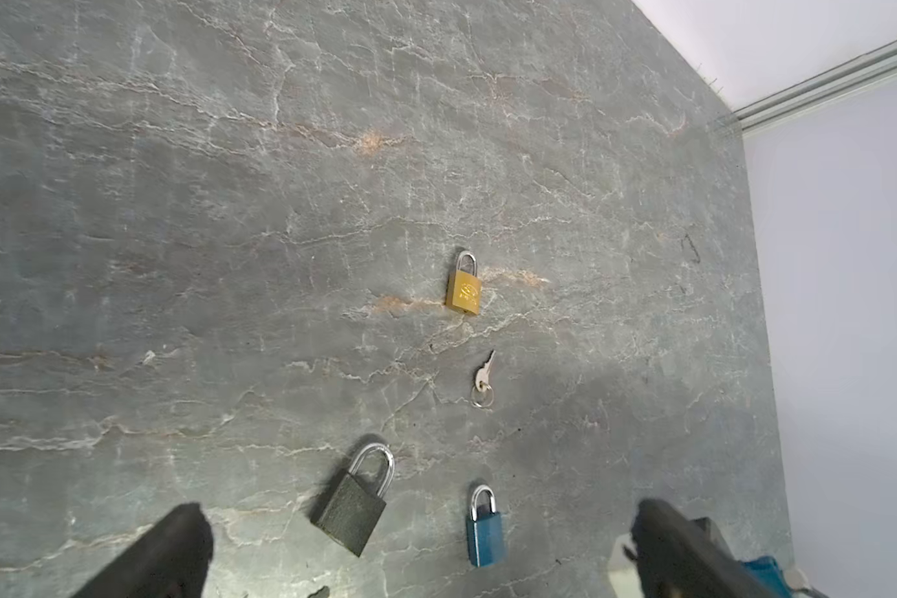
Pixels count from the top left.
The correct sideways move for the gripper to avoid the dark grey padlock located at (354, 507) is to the right.
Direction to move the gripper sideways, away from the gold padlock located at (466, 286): left.
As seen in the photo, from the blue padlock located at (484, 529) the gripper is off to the left.
